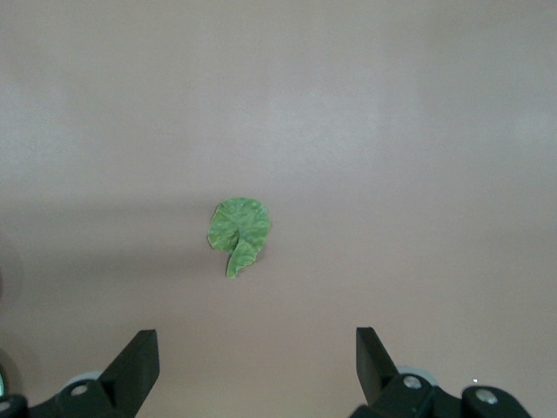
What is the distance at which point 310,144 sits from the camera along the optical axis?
0.604 meters

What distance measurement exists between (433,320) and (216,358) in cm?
43.8

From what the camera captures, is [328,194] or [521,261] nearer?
[328,194]

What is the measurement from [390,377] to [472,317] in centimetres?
68.4

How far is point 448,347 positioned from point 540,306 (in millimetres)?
208

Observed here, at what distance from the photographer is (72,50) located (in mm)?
552

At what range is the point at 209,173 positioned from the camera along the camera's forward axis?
1.960 feet

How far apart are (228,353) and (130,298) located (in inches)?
8.40

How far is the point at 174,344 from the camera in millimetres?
637

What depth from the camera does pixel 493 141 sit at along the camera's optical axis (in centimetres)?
62.9

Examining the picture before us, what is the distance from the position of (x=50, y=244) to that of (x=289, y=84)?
0.509m

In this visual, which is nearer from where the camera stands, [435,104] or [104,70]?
[104,70]

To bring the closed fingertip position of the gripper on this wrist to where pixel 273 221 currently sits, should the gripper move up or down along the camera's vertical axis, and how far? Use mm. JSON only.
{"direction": "up", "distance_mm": 39}

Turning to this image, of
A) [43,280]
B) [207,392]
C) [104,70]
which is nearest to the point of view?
[104,70]

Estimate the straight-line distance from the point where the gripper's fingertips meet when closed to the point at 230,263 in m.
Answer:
0.460

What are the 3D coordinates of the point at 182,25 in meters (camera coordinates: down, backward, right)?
(-0.309, -0.559, -0.164)

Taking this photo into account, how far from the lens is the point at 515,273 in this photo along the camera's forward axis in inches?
26.42

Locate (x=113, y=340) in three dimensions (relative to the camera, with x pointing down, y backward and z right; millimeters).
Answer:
(243, -626, -313)

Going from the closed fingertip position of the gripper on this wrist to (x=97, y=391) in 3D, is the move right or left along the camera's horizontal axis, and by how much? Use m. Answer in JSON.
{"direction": "left", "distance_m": 0.046}

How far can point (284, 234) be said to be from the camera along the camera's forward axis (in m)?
0.624

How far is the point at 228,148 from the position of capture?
594 mm

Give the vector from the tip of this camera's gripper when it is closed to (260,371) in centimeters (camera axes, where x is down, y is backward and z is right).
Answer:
(25.7, -49.6, -2.8)

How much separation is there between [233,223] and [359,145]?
0.875ft

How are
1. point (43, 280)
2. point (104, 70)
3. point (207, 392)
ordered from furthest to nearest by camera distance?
point (207, 392) → point (43, 280) → point (104, 70)

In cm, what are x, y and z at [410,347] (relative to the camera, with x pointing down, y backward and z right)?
(27.6, -67.7, 26.3)

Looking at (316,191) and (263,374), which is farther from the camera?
(263,374)

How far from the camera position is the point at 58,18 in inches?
21.40
